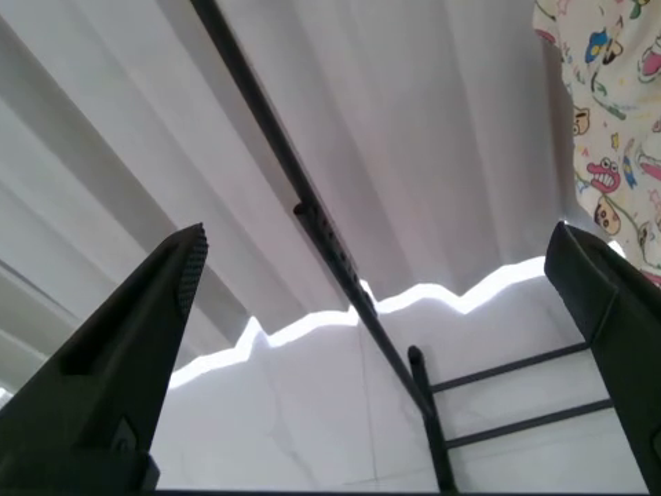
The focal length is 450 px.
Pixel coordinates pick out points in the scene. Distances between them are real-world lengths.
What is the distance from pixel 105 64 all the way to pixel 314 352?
0.90 meters

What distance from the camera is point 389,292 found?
53.62 inches

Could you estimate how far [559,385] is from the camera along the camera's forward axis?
3.411 feet

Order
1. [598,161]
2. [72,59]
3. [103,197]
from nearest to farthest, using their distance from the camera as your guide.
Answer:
[598,161]
[72,59]
[103,197]

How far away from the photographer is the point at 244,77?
44.7cm

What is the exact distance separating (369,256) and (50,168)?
0.79 meters

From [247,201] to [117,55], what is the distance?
1.319 ft

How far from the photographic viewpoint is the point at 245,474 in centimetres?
116.8

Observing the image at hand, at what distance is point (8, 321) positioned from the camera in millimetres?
1415

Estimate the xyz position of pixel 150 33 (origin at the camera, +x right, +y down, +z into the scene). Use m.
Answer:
(-0.322, -0.383, 0.807)

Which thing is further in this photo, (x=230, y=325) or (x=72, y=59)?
(x=230, y=325)

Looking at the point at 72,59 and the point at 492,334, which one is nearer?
the point at 72,59

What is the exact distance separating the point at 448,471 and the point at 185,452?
2.422 ft

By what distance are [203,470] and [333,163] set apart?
89.4cm

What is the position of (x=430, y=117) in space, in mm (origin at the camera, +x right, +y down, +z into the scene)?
(219, -285, 984)

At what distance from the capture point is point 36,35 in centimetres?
79.3

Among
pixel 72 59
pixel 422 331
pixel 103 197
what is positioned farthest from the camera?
pixel 422 331

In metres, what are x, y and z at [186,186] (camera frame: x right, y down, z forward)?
(-0.331, -0.140, 1.039)

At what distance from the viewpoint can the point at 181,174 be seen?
101.5 centimetres

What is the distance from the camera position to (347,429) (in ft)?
3.79

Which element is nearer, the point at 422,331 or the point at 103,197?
the point at 103,197

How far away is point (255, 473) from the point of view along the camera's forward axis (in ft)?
3.81

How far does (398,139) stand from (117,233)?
2.308 feet
